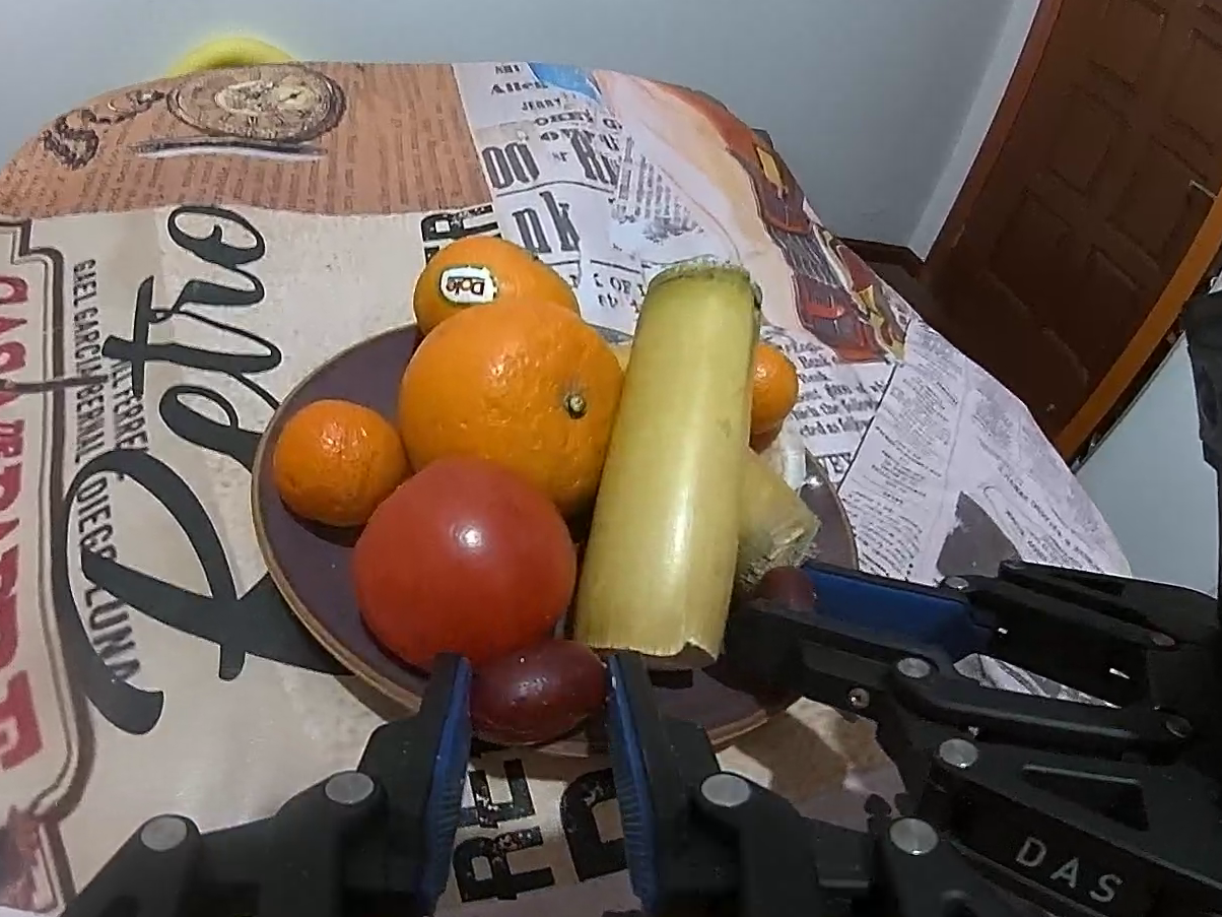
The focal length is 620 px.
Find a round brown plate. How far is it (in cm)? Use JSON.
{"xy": [300, 570], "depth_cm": 14.6}
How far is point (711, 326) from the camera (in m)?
0.153
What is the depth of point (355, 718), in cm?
14.9
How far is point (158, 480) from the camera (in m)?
0.178
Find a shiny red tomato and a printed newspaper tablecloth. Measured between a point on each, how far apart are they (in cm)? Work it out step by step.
Shiny red tomato: pixel (463, 560), depth ≈ 12.3 cm
Printed newspaper tablecloth: pixel (37, 570), depth ≈ 14.8 cm
Difference in the image plane ≈ 14.5 cm
Depth difference = 14.8 - 12.3 = 2.5 cm
Distance = sqrt(difference in the image plane^2 + depth difference^2) = sqrt(14.5^2 + 2.5^2) = 14.7 cm
